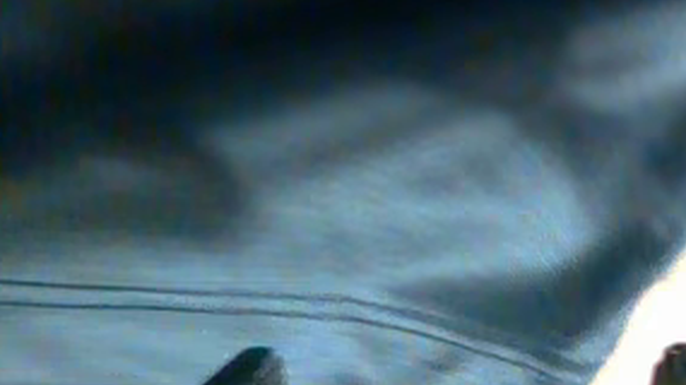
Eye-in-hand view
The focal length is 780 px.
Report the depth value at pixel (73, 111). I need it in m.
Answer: 0.11 m
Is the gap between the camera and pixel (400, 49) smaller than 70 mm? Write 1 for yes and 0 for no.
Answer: 0
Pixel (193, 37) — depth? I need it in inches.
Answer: 4 in
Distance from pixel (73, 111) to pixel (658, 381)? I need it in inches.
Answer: 3 in
